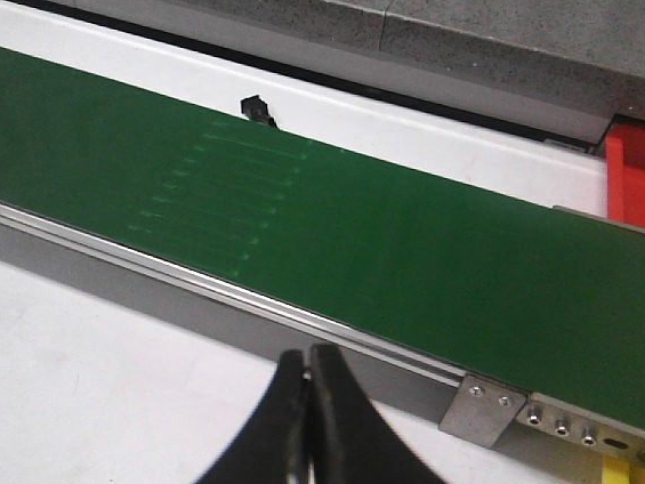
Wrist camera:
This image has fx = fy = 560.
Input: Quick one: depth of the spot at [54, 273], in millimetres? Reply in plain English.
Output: Along the camera's viewing axis, the spot at [54, 273] is 401 millimetres out.
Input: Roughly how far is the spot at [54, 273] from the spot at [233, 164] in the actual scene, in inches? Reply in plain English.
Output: The vector from the spot at [54, 273] to the spot at [233, 164] has a length of 5.9 inches.
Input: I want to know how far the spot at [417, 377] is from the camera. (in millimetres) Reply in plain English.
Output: The spot at [417, 377] sits 357 millimetres from the camera.
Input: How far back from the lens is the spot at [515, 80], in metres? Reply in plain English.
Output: The estimated depth of the spot at [515, 80] from the camera is 0.519 metres.
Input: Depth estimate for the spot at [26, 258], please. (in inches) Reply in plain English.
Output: Measured from the camera, the spot at [26, 258] is 15.9 inches away.
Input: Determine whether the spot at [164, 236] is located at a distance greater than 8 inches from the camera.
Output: Yes
